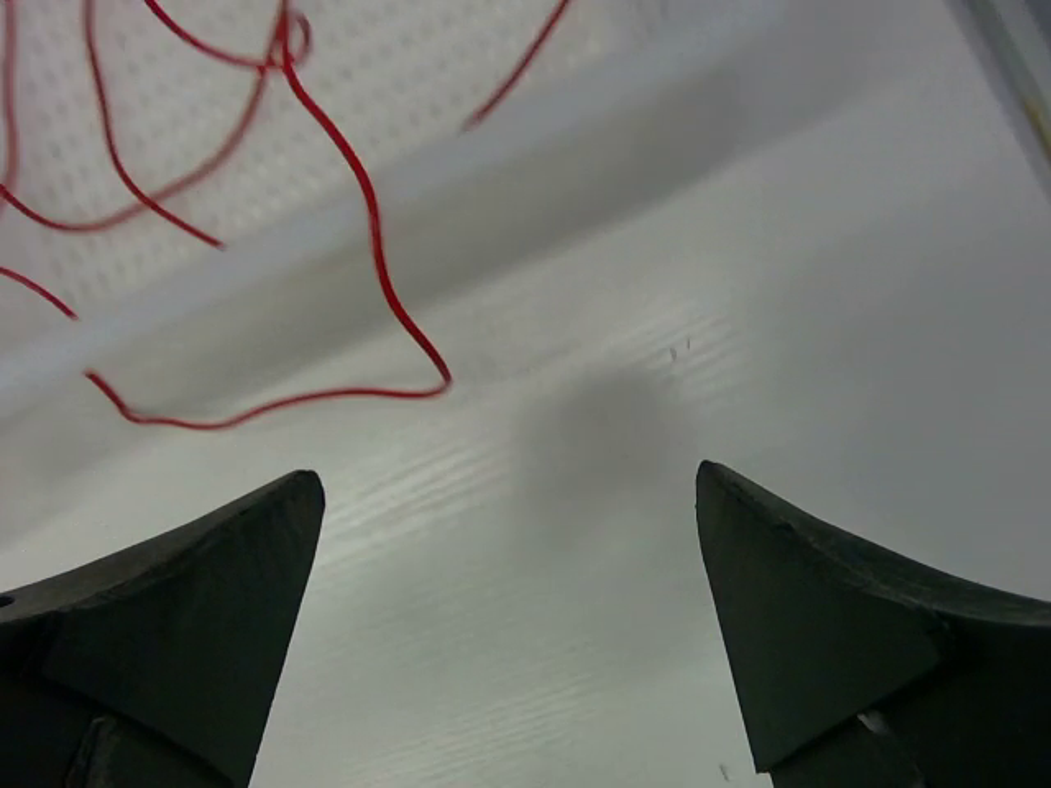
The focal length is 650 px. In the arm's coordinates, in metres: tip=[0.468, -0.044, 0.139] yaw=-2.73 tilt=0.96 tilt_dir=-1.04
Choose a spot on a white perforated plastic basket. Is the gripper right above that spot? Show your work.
White perforated plastic basket: pixel (399, 69)
Going straight down, the gripper lands at: (564, 467)
Offset right in the image ≈ -0.061 m
Offset up in the image ≈ 0.161 m
Image right, in the arm's axes = (cos(yaw), sin(yaw)) = (cos(-2.73), sin(-2.73)) = (-0.916, -0.400)
Image up, in the arm's axes = (-sin(yaw), cos(yaw)) = (0.400, -0.916)
Move = offset right × image right + offset up × image up = -0.061 × (-0.916, -0.400) + 0.161 × (0.400, -0.916) = (0.120, -0.123) m
Target = tip + move = (0.468, -0.044) + (0.120, -0.123) = (0.588, -0.167) m
Length of the move = √(0.120² + (-0.123)²) = 0.172 m
Lined up (within 0.02 m)? 0.172 ≥ 0.02, so no
